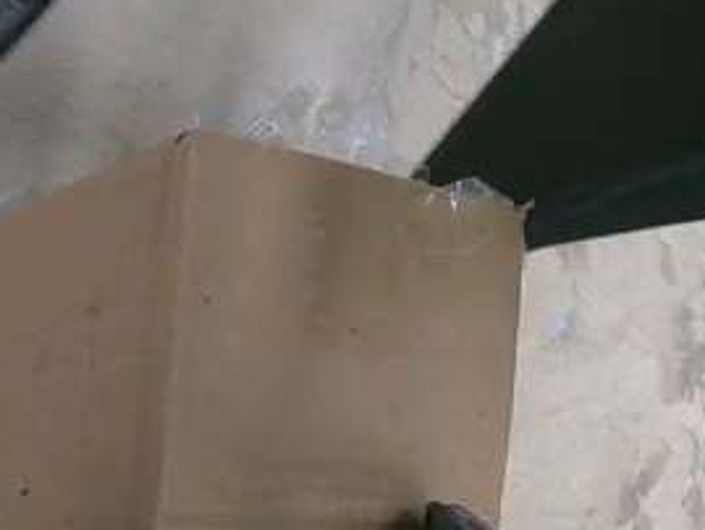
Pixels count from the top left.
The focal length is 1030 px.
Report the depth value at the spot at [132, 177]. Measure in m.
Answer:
0.143 m.
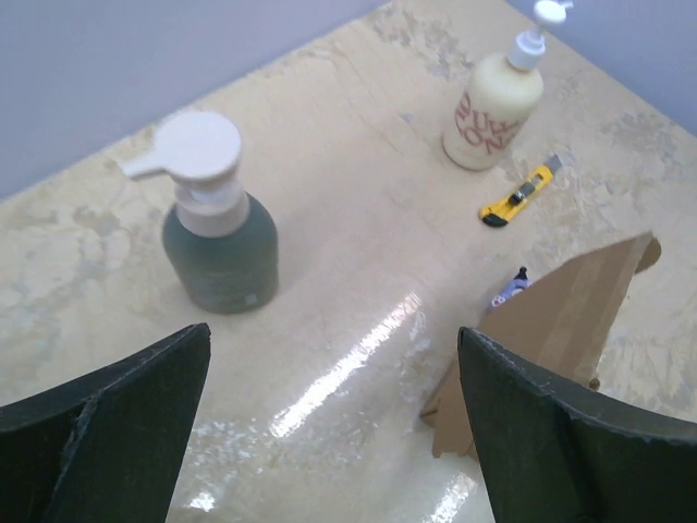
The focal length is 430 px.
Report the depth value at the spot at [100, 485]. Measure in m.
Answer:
0.083 m.
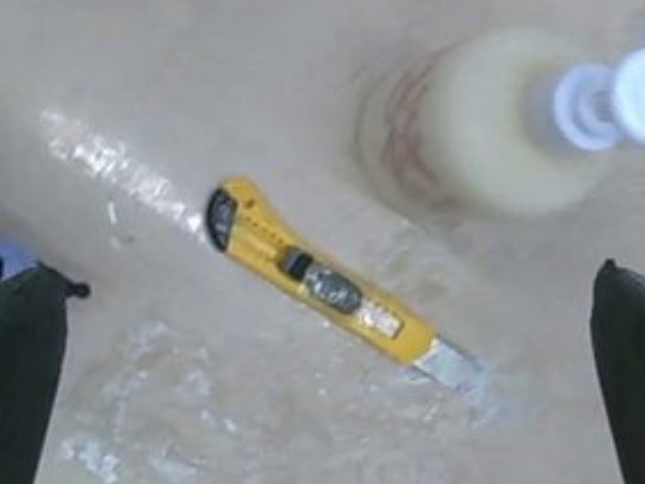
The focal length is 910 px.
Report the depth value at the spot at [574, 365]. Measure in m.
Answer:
0.480 m.
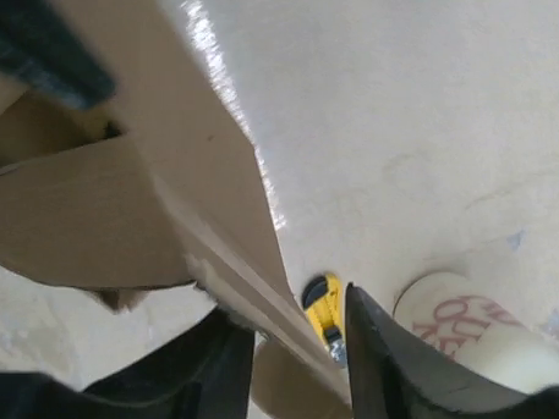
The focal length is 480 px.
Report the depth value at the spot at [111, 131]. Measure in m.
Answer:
0.133 m.
